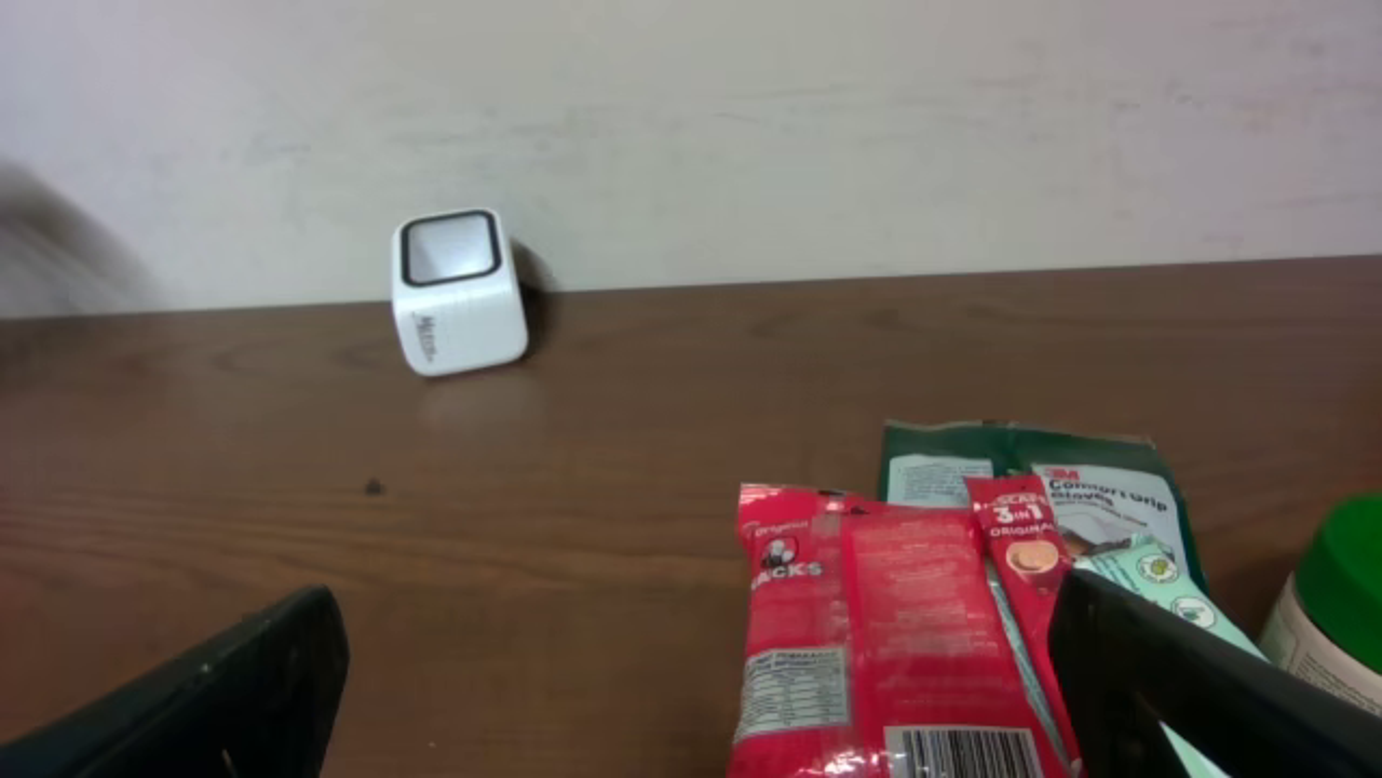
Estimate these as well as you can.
How far should the jaws open to grab the white barcode scanner?
Answer:
85mm
Depth of the red snack packet at pixel column 1015, row 515 from the viewer?
Answer:
Around 279mm.
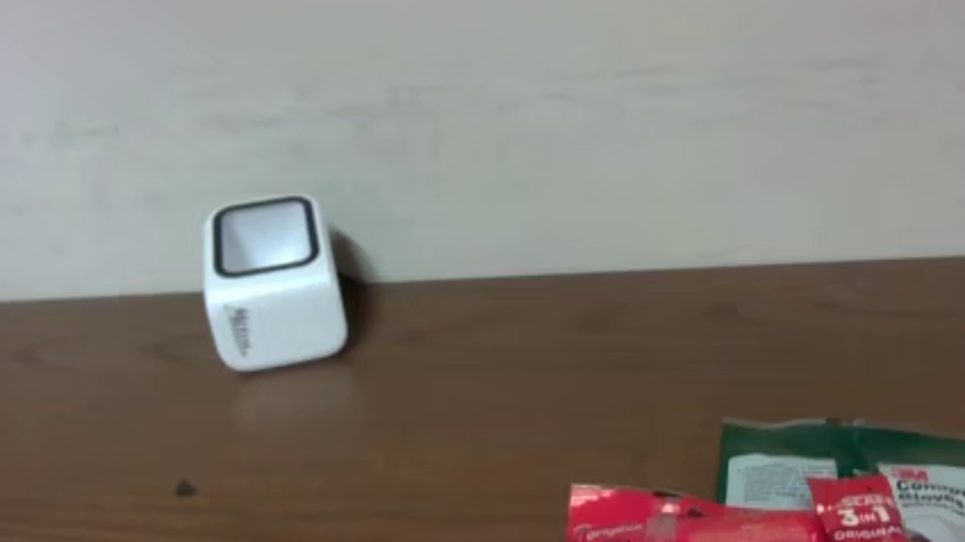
Depth of the red snack packet at pixel column 861, row 513 from the viewer?
Answer:
Around 281mm.
